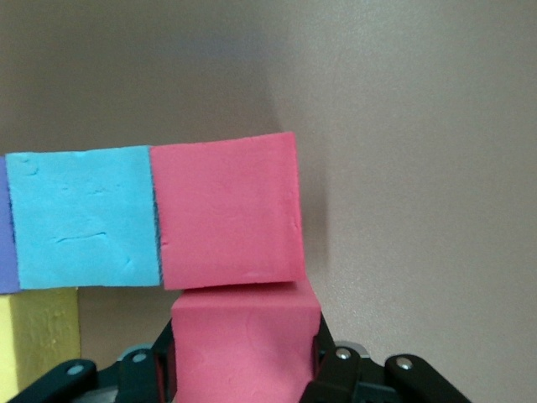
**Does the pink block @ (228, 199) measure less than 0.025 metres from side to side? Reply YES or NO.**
NO

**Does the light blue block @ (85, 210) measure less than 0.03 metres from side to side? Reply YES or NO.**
NO

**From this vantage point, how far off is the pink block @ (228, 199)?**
0.131 metres

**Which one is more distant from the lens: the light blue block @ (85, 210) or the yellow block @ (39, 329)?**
the yellow block

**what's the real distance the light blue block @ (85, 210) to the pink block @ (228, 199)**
0.059 metres

